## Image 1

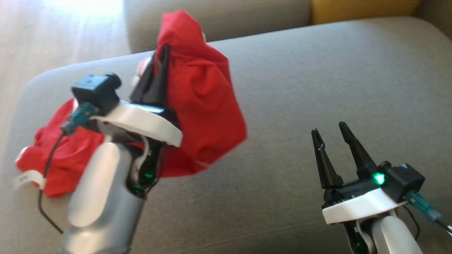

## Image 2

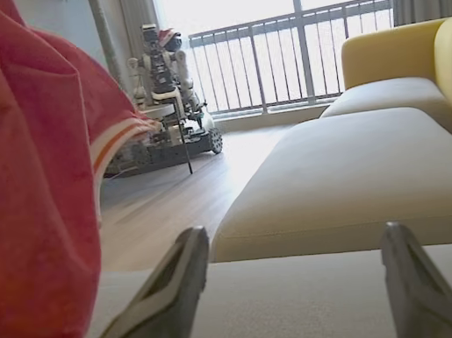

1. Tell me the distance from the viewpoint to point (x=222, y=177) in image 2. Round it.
2.6 metres.
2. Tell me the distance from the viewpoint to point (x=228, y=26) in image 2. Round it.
4.3 metres from the camera.
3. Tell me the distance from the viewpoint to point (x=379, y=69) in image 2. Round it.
2.8 metres or so.
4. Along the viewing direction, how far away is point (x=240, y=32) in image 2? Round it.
About 4.3 metres from the camera.
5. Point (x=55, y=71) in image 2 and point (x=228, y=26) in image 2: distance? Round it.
Close to 4.3 metres.
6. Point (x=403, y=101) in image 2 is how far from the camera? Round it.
1.8 metres or so.
